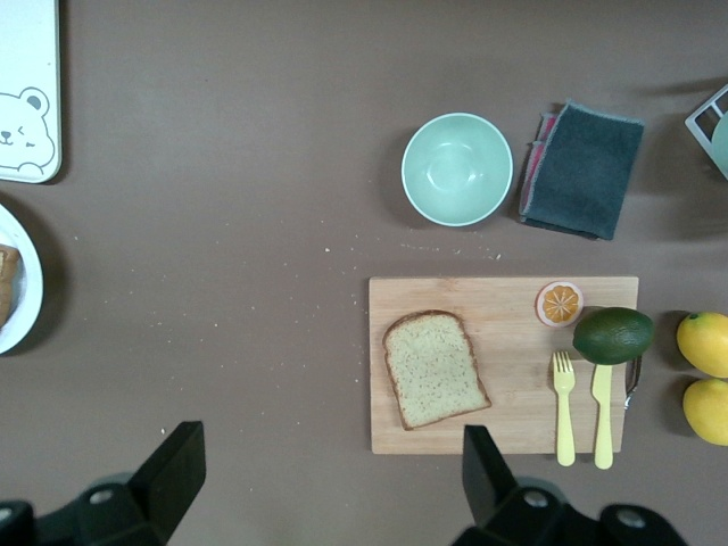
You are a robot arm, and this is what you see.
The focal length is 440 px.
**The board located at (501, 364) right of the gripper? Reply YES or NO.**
YES

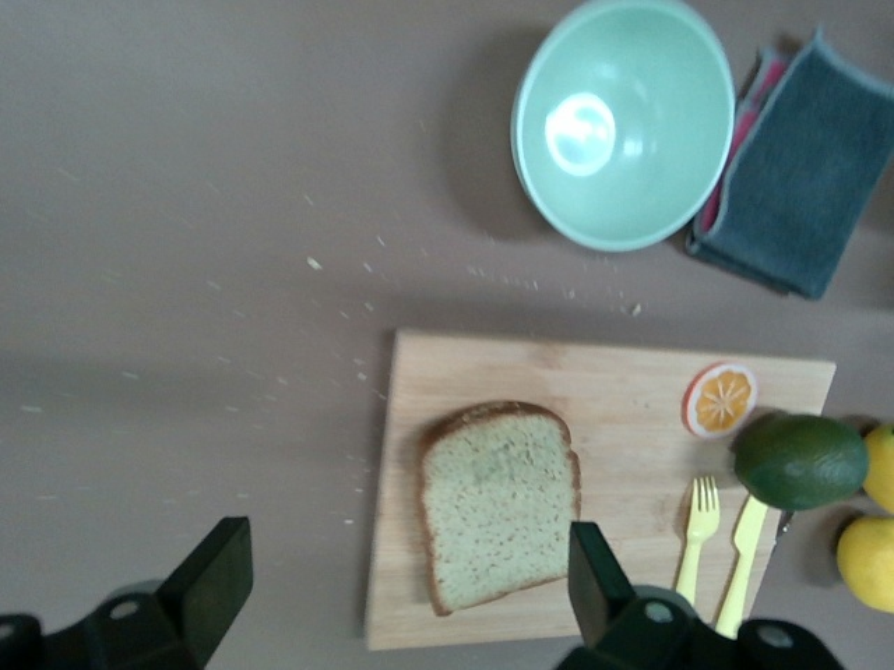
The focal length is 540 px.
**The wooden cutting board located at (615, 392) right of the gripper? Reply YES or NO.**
YES

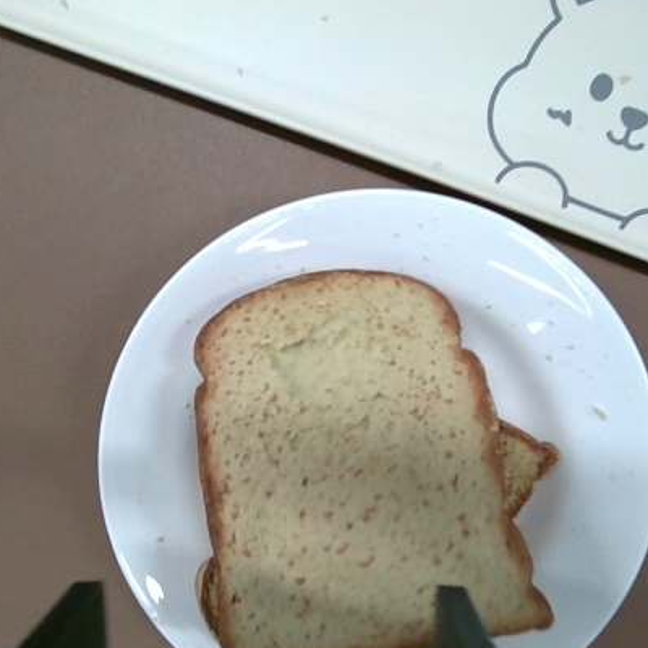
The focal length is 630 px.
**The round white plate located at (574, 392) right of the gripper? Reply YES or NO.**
YES

